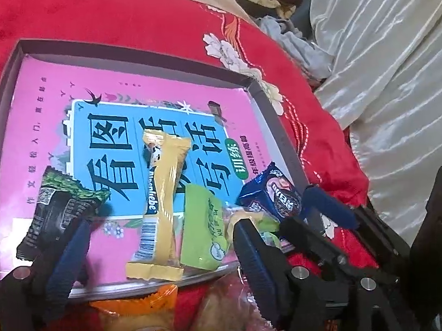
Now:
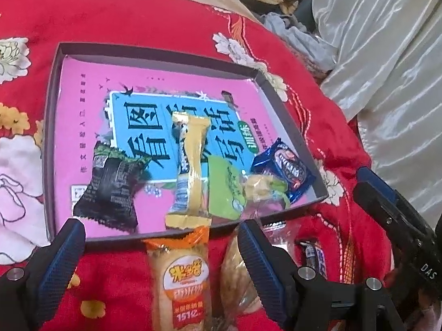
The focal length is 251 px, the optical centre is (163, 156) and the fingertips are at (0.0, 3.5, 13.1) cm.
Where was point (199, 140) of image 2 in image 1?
[174, 167]
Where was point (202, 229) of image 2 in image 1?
[169, 289]
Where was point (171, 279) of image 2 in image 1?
out of view
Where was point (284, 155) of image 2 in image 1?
[277, 185]
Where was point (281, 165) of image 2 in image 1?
[273, 197]
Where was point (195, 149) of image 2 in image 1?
[168, 179]
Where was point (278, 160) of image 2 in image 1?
[271, 190]
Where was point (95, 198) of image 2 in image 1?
[37, 243]
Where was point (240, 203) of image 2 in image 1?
[220, 247]
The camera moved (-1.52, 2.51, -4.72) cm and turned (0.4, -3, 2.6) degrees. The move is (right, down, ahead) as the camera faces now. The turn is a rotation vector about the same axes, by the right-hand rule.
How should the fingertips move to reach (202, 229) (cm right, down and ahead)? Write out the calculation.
Match in image 1: (169, 289)
Lens distortion: too large to triangulate
Depth by eye ≈ 18.0 cm
Right of the camera ≈ 2.9 cm
Down from the camera ≈ 5.4 cm
From the fingertips = (right, down, depth) - fingertips = (2.9, 5.4, 18.0) - (0.0, 3.5, 13.1) = (2.9, 1.9, 4.9) cm
Is that point where the fingertips would close? no
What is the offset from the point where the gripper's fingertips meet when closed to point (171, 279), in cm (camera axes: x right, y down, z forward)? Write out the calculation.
Match in image 1: out of view, so can't triangulate
Depth by eye ≈ 15.1 cm
Right of the camera ≈ 0.5 cm
Down from the camera ≈ 8.1 cm
From the fingertips = (right, down, depth) - fingertips = (0.5, 8.1, 15.1) - (0.0, 3.5, 13.1) = (0.5, 4.6, 2.0) cm
Is that point where the fingertips would close? no
